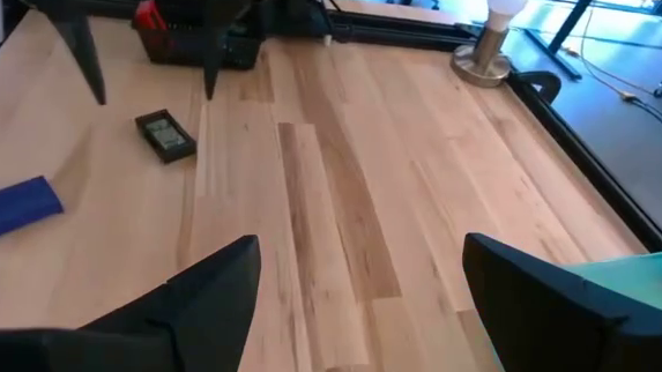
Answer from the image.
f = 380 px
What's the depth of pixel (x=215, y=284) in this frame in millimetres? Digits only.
73

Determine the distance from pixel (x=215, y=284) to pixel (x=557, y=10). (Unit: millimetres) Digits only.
4556

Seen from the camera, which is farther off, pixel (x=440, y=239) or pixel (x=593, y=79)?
pixel (x=593, y=79)

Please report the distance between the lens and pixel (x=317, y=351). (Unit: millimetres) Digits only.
280

